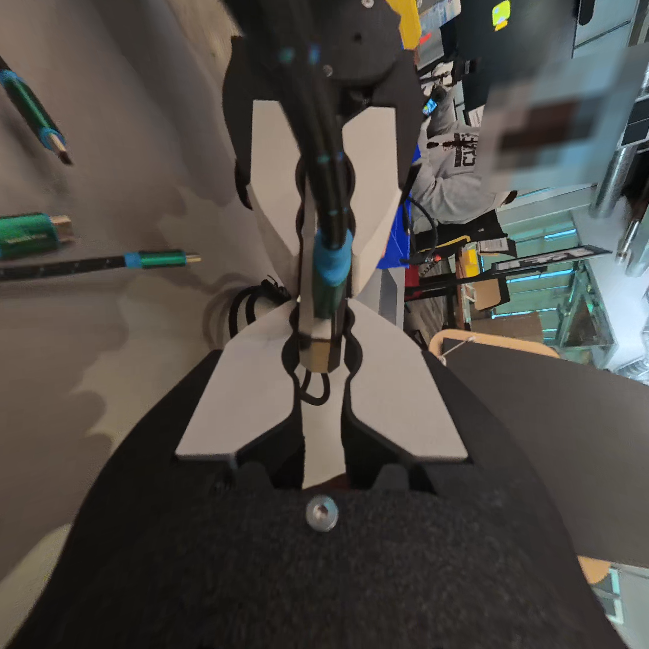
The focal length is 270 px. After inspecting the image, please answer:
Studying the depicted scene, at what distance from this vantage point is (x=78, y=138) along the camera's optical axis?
17.8 cm

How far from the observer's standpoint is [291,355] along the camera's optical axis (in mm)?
99

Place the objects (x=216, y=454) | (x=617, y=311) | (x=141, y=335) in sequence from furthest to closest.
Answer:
(x=617, y=311)
(x=141, y=335)
(x=216, y=454)

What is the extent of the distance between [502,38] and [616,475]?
14.141 feet

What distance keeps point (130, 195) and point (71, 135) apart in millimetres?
42

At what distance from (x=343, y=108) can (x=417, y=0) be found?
2244mm

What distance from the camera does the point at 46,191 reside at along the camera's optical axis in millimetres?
162

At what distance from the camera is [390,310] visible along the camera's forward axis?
68.7 cm

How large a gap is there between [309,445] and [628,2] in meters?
5.972

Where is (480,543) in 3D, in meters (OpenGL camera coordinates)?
(0.026, -0.037, -0.046)

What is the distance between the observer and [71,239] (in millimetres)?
169

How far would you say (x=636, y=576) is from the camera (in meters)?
4.124

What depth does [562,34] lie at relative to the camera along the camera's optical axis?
2.841m

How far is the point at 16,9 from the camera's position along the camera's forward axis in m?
0.160

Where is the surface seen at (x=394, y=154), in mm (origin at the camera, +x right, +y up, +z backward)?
(34, 81, -130)

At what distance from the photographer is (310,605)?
0.129ft

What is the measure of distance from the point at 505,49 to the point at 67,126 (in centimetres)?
450.7

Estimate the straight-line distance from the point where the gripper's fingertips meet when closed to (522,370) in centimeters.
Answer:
48.4

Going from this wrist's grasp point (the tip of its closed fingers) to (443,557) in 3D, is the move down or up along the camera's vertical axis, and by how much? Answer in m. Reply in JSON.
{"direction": "down", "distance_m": 0.048}

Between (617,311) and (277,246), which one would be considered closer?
(277,246)

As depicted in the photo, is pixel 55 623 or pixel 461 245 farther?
pixel 461 245

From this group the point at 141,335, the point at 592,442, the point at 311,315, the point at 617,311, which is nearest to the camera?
the point at 311,315

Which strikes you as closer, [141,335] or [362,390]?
[362,390]

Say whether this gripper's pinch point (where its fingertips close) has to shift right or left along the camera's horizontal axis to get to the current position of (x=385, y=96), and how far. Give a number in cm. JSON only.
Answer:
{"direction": "right", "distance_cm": 3.0}

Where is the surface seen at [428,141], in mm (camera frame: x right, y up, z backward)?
(465, 817, -1218)

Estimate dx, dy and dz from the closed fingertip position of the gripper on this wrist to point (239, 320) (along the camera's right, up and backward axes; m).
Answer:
(-0.086, -0.006, -0.132)
